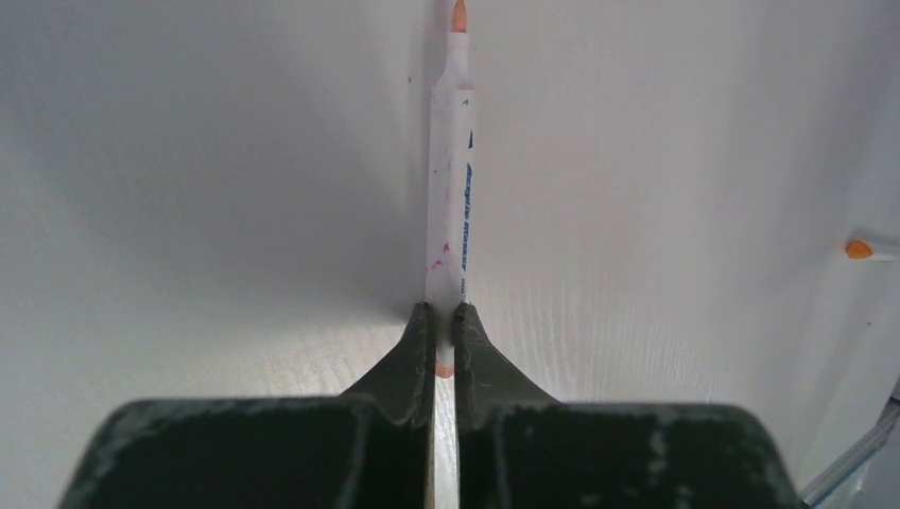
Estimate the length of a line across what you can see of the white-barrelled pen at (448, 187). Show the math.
True span ≈ 1.2 cm
Endpoints: (427, 187), (470, 189)
Span in pixels = √((470 - 427)² + (189 - 187)²) = 43 px
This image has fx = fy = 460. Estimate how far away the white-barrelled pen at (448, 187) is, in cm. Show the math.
Distance = focal length × true span / span in pixels = 460 × 1.2 / 43 = 12.8 cm
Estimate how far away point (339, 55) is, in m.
0.105
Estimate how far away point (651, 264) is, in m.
0.198
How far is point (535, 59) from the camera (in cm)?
13.0
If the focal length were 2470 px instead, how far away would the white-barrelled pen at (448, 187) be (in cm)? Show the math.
Distance = focal length × true span / span in pixels = 2470 × 1.2 / 43 = 68.9 cm
